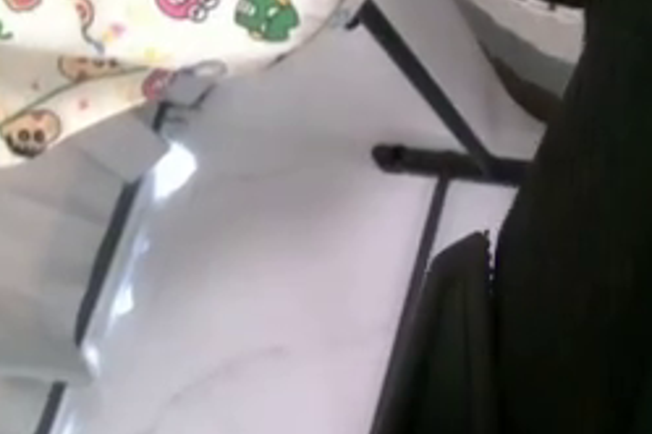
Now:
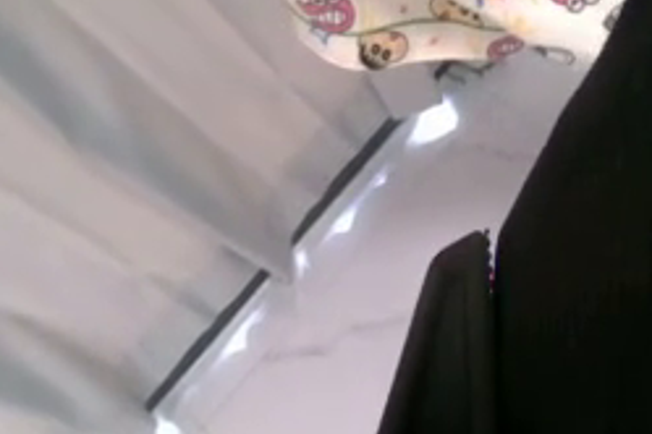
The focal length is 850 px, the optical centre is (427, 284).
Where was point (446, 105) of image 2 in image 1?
[177, 150]
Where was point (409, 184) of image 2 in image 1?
[172, 239]
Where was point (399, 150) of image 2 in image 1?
[149, 210]
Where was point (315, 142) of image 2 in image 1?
[58, 235]
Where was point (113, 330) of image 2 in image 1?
out of view
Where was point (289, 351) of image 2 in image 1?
out of view
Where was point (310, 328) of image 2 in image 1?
[127, 418]
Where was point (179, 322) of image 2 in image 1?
out of view
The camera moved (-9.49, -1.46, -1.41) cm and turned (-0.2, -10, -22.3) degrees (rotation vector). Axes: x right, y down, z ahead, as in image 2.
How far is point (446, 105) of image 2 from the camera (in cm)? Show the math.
Match in image 1: (177, 150)
Lens distortion: small
With the camera's turn undone = (177, 150) rotated by (0.2, 10, 22.3) degrees = (395, 96)
Parallax in x = 395 − 446 = -51 px
Pixels from centre = 395 − 427 = -32 px
Depth = (focal length × move right − pixels from centre × move ahead) ÷ parallax = (850 × (-9.49) − (-32) × (-1.41)) ÷ (-51) = (-8066.5 − 45.12) ÷ (-51) = -8111.62 ÷ (-51) = 159.1 cm
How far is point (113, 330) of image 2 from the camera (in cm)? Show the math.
Match in image 1: out of view, so can't triangulate
Depth ≈ 147.1 cm
